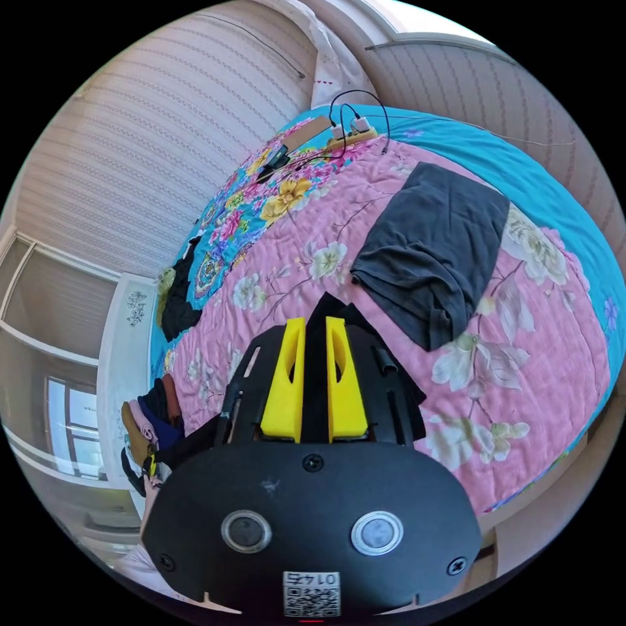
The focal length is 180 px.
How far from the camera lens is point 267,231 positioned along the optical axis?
58.8 cm

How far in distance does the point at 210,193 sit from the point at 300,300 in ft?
5.433

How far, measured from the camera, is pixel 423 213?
0.274 m

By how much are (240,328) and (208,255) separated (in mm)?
682

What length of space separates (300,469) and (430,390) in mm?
267

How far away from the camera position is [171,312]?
3.410 feet

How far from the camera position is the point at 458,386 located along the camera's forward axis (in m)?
0.207

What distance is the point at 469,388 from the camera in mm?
196

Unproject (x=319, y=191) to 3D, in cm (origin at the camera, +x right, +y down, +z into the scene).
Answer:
(1.7, -40.0, 49.5)

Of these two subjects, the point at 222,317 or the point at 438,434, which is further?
the point at 222,317

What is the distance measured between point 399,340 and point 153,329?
1.969 m

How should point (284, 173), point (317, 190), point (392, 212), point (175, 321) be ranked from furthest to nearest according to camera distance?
1. point (175, 321)
2. point (284, 173)
3. point (317, 190)
4. point (392, 212)

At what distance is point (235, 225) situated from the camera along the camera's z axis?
0.794m

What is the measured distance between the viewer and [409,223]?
0.288 metres

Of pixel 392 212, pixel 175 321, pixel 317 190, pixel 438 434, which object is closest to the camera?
pixel 438 434

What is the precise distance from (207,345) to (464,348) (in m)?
0.765

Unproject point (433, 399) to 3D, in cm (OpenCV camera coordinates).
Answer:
(18.0, 12.2, 22.4)

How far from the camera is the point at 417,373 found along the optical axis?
0.808 feet

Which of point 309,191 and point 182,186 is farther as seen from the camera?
point 182,186

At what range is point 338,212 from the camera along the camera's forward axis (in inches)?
16.54

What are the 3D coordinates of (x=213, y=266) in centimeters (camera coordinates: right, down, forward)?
(-50.7, -26.2, 82.0)

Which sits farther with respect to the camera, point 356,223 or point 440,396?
point 356,223

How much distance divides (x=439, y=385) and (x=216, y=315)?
2.315 feet
